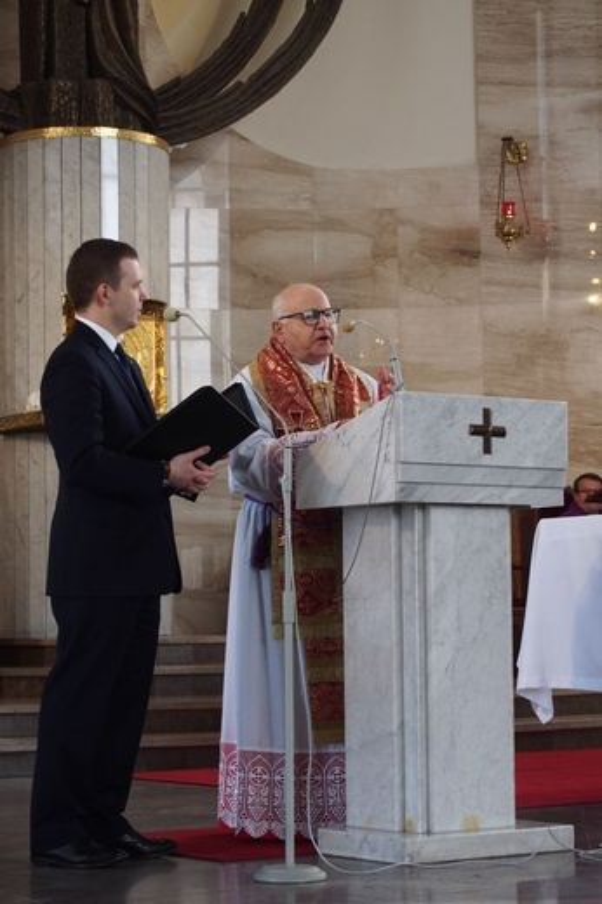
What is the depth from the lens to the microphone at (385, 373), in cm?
731.4
